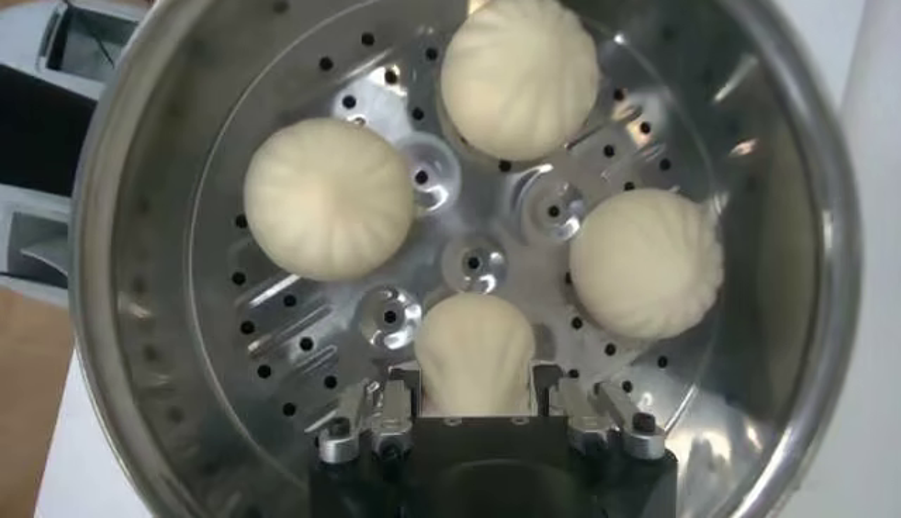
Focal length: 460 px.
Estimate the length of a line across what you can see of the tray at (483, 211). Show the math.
Actual size ≈ 28.5 cm
Opposite edges: (76, 258), (856, 258)
Apparent size = 856 - 76 = 780 px
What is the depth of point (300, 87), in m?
0.235
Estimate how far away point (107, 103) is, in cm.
16.4
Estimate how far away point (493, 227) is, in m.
0.246
